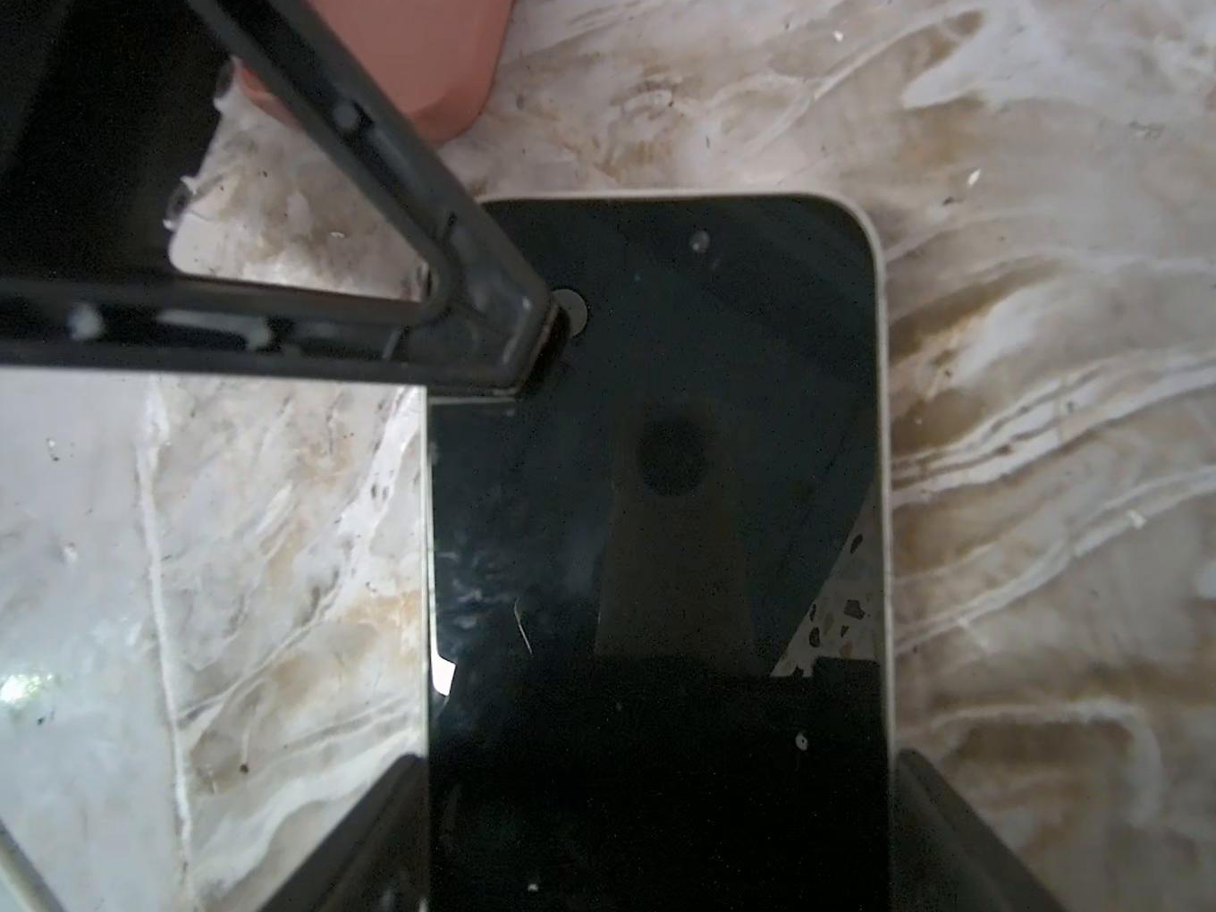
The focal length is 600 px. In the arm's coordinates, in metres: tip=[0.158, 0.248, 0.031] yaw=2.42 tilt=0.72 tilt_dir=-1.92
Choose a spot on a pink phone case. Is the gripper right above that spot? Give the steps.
Pink phone case: at (409, 11)
Going straight down, the gripper lands at: (655, 786)
Offset right in the picture: about -0.070 m
Offset up in the picture: about 0.165 m
Picture right, in the arm's axes = (cos(yaw), sin(yaw)) = (cos(2.42), sin(2.42)) = (-0.751, 0.661)
Picture up, in the arm's axes = (-sin(yaw), cos(yaw)) = (-0.661, -0.751)
Move = offset right * picture right + offset up * picture up = -0.070 * (-0.751, 0.661) + 0.165 * (-0.661, -0.751) = (-0.056, -0.170) m
New position = tip + move = (0.158, 0.248) + (-0.056, -0.170) = (0.102, 0.078) m
Length of the move = sqrt((-0.056)^2 + (-0.170)^2) = 0.179 m
Lined up (within 0.02 m)? 0.179 >= 0.02, so no
